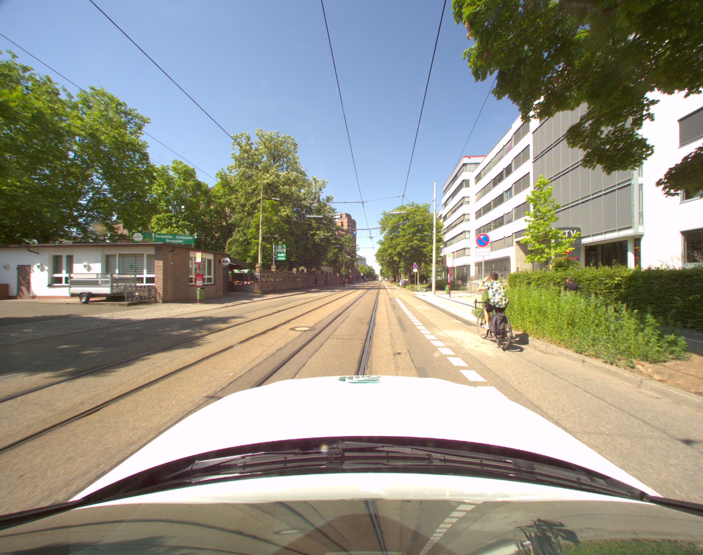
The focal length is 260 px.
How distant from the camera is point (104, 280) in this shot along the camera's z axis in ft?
45.0

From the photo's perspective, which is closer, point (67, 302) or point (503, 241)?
point (67, 302)

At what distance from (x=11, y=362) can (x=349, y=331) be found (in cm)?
658

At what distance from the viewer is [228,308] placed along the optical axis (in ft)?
43.4

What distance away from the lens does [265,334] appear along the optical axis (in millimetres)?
7033

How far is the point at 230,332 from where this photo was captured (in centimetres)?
742

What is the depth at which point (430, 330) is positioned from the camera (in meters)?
7.67

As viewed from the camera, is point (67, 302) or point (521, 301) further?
point (67, 302)

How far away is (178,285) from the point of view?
1625cm

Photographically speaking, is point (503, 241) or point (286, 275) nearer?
point (286, 275)

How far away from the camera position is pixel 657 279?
829 centimetres

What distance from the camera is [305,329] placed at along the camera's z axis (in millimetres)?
7561

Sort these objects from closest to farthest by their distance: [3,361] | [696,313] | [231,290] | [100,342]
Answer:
1. [3,361]
2. [100,342]
3. [696,313]
4. [231,290]

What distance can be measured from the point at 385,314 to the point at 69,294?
750 inches

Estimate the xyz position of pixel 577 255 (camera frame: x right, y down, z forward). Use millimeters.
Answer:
(17695, -1605, 21020)

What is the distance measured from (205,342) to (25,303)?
49.0ft

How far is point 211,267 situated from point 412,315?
16.3m

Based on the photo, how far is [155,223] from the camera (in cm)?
4040

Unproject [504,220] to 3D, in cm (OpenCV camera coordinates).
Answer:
(2015, -741, 3568)

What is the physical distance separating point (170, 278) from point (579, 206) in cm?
3027

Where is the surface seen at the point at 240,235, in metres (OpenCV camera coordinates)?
(-15.83, -5.41, 35.95)

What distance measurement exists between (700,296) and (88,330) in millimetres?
17324

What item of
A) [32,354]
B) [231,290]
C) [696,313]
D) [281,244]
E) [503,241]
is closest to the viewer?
[32,354]
